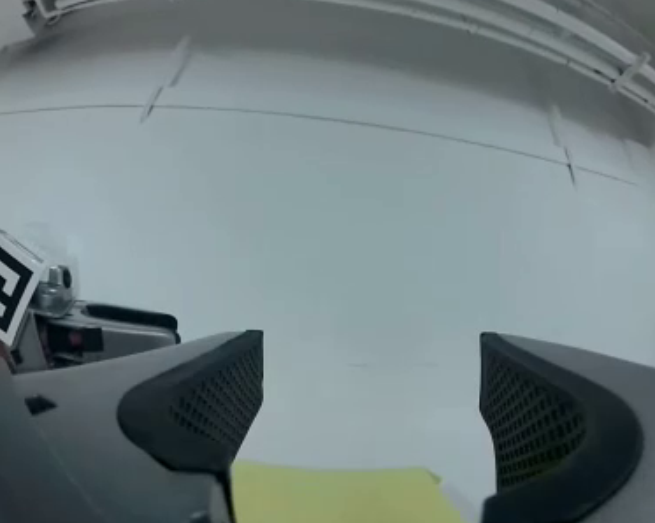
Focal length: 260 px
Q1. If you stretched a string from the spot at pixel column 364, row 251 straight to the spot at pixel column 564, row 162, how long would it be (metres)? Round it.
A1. approx 1.36m

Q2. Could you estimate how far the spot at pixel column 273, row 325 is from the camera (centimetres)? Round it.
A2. I'd estimate 99cm.

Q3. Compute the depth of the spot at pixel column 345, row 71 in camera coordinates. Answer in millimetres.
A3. It's 1233mm away.

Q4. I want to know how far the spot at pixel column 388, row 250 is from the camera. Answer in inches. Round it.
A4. Around 41in.

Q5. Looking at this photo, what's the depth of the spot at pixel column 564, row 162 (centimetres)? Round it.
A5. About 112cm from the camera.

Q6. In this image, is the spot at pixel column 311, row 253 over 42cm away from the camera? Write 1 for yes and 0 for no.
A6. 1

